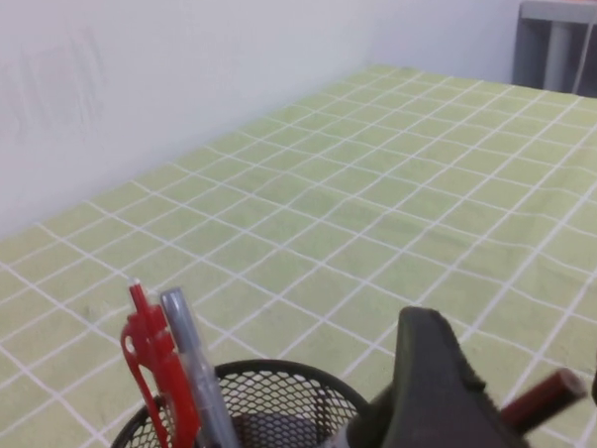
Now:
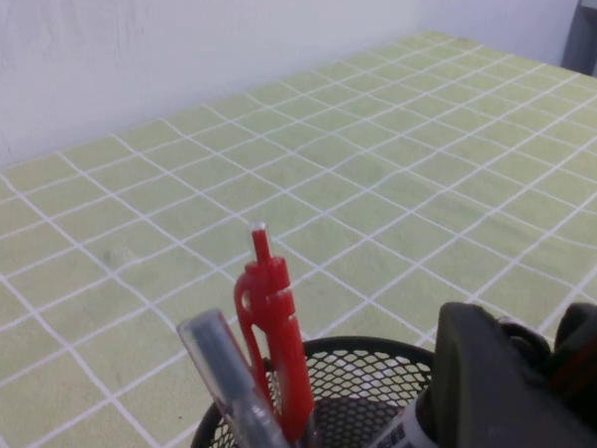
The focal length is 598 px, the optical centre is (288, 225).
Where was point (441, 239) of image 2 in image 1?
[386, 256]
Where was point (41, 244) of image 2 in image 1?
[27, 308]
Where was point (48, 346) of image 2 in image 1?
[39, 397]
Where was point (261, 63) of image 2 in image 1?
[219, 116]
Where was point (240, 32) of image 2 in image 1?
[194, 91]
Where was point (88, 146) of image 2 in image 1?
[65, 214]
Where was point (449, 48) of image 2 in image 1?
[393, 78]
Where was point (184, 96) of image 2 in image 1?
[150, 156]
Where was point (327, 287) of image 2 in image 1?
[285, 313]
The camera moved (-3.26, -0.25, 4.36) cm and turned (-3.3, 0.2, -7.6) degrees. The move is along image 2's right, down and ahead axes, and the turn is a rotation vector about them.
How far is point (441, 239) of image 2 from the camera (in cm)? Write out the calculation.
In image 1: (386, 256)
Lens distortion: small
With the camera's turn undone = (386, 256) rotated by (3.3, -0.2, 7.6) degrees = (381, 234)
Parallax in x = 381 − 441 = -60 px
Pixels from centre = 381 − 288 = 93 px
Depth = (focal length × move right − pixels from centre × move ahead) ÷ parallax = (598 × (-3.26) − 93 × 4.36) ÷ (-60) = (-1949.48 − 405.48) ÷ (-60) = -2354.96 ÷ (-60) = 39.2 cm
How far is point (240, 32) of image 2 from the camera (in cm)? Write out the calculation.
In image 1: (194, 91)
Lens distortion: small
With the camera's turn undone = (194, 91) rotated by (3.3, -0.2, 7.6) degrees = (212, 43)
Parallax in x = 212 − 240 = -28 px
Pixels from centre = 212 − 288 = -76 px
Depth = (focal length × move right − pixels from centre × move ahead) ÷ parallax = (598 × (-3.26) − (-76) × 4.36) ÷ (-28) = (-1949.48 − (-331.36)) ÷ (-28) = -1618.12 ÷ (-28) = 57.8 cm
